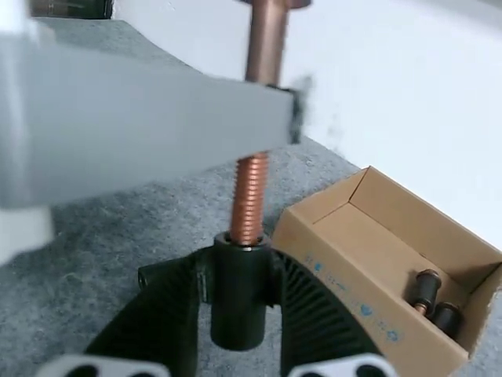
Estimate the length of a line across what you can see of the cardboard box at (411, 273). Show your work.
Real size ≈ 16.0 cm
Edge pixels: (327, 188), (478, 342)
Apparent size = sqrt((478 - 327)^2 + (342 - 188)^2) = 216 px
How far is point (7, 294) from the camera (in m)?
0.206
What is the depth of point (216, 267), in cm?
11.1
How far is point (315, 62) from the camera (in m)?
0.472
